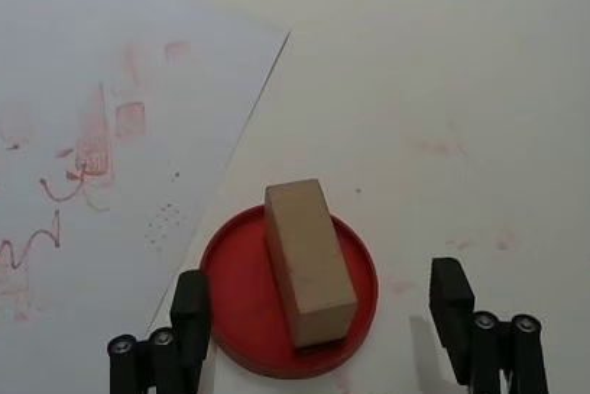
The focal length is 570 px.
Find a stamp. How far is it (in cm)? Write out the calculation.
Position in the image: (310, 258)
Opposite edges: (287, 182), (330, 340)
Apparent size = √((330 − 287)² + (340 − 182)²) = 164 px
Actual size ≈ 5.6 cm
Depth = focal length × actual size / apparent size = 570 × 5.6 / 164 = 19.5 cm
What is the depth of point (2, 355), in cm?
19.4
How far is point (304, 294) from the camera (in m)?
0.178
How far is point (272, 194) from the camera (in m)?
0.200
